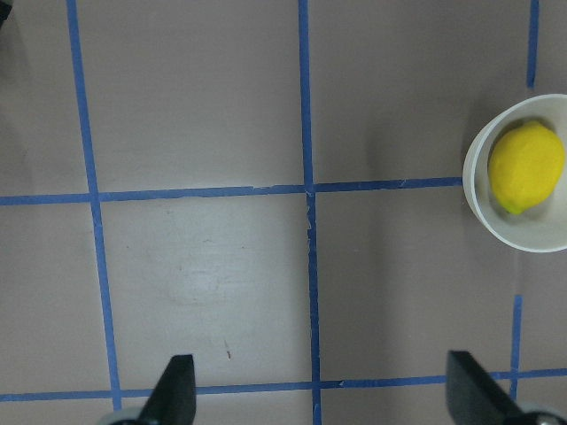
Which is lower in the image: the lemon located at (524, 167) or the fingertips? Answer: the fingertips
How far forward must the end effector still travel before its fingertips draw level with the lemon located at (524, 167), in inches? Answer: 9.8 in
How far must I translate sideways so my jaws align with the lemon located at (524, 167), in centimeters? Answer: right by 21.8 cm
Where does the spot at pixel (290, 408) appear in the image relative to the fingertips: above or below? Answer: below
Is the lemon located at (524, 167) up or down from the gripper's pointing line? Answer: up
